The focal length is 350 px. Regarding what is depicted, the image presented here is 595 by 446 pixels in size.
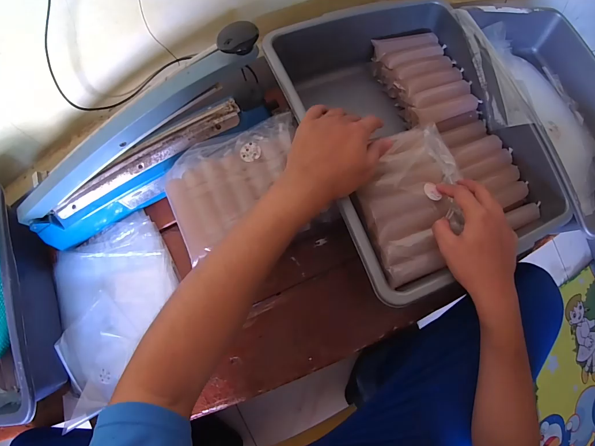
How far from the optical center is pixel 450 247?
1.115 feet

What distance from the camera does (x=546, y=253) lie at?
77.0cm

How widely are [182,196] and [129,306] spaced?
0.20 m

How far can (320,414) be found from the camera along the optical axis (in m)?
0.69

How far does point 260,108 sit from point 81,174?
9.84 inches

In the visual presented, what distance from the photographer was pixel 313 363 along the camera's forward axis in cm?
45.2

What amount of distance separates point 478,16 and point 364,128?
323 mm

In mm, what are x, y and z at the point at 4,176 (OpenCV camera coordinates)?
(-558, -110, 504)

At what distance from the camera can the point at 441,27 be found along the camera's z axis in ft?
1.58

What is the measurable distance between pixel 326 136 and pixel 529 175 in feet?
1.02

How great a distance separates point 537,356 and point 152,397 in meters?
0.46

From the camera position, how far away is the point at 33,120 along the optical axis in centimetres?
41.7

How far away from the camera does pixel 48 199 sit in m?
0.40

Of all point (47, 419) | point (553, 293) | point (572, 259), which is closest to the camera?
point (553, 293)

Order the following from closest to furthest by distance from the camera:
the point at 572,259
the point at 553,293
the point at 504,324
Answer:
the point at 504,324
the point at 553,293
the point at 572,259

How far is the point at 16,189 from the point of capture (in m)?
0.48

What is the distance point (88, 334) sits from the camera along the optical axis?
45.5 centimetres

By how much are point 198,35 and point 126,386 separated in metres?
0.47

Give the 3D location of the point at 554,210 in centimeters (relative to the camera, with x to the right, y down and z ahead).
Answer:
(35.6, -2.9, 39.6)

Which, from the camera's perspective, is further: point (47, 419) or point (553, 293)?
point (47, 419)

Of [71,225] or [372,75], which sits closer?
[71,225]

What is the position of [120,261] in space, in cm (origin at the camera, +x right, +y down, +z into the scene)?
(-26.8, 5.3, 48.7)

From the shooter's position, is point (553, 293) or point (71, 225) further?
point (71, 225)
